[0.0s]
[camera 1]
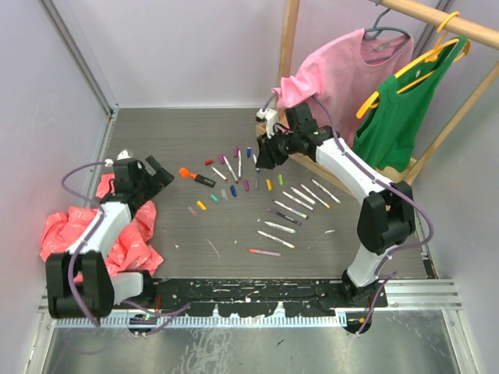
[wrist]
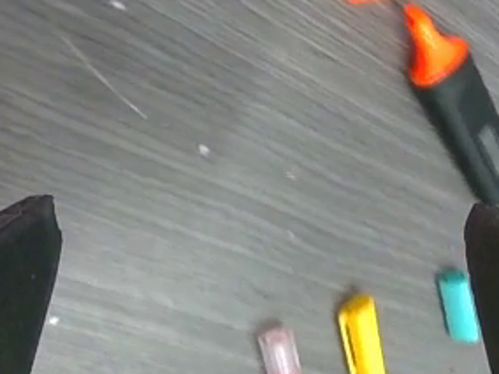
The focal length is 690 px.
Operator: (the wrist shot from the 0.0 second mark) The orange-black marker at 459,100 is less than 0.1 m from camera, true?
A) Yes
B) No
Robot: B)
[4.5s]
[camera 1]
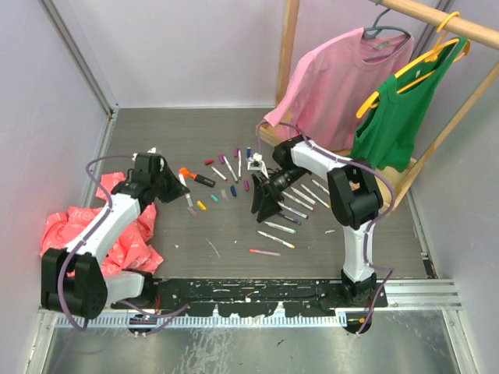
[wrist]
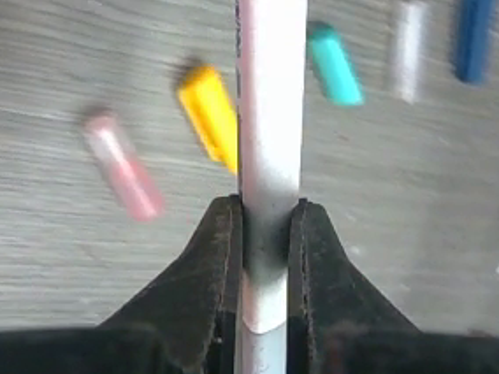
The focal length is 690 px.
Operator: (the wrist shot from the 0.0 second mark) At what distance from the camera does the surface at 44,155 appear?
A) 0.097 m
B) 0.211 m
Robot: B)
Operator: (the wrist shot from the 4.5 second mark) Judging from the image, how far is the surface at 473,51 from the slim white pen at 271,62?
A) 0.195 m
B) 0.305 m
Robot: A)
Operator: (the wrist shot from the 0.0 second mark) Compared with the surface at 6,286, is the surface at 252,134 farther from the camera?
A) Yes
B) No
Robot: A)
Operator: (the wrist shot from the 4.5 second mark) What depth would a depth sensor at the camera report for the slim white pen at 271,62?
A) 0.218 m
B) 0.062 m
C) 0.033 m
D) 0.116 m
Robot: D)
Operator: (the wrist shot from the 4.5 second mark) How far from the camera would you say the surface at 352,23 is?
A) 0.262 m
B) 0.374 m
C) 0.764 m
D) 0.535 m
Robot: A)
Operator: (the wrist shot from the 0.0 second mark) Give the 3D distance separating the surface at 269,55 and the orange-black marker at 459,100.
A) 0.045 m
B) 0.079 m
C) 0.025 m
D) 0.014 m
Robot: B)
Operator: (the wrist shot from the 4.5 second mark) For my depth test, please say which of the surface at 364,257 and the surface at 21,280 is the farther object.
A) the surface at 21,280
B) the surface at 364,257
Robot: B)
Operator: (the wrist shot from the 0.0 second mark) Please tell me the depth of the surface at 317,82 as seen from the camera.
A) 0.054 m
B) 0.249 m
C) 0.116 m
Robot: B)
